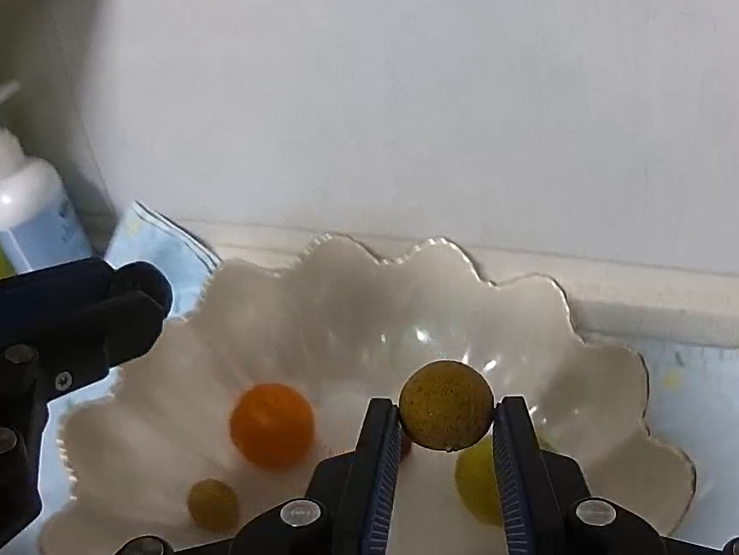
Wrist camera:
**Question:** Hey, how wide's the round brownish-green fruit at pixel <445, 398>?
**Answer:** About 0.022 m.

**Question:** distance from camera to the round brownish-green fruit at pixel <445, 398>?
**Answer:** Depth: 0.117 m.

